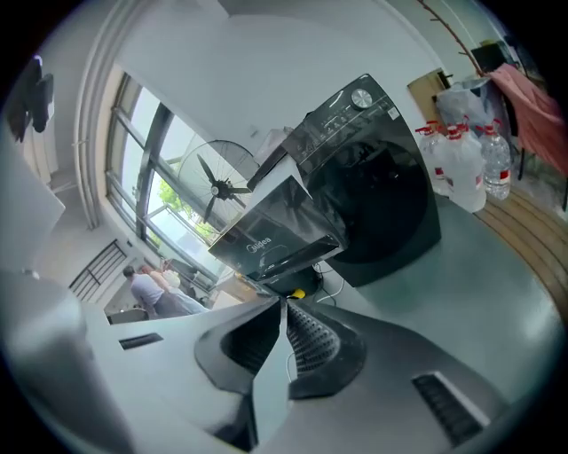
> How far from the camera would you say pixel [269, 126] is?
roughly 978 mm
> How far apart are pixel [193, 200] and pixel [174, 173] in real space, point to point?
roughly 558 mm
> Depth reading at the standing fan?
roughly 1022 mm
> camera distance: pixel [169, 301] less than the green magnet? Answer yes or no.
No green magnet in view, so I can't say.
